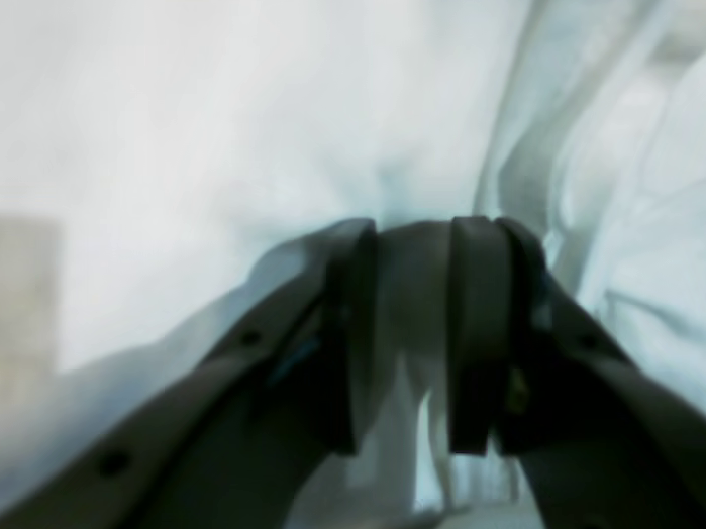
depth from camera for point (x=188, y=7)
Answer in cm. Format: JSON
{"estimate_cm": 10}
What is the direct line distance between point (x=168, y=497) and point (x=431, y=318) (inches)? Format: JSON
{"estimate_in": 3}
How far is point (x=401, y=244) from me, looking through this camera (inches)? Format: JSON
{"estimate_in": 5}
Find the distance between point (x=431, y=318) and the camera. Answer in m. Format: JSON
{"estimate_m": 0.12}
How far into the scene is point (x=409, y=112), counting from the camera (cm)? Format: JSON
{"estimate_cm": 12}
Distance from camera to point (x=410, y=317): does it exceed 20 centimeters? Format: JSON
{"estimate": false}
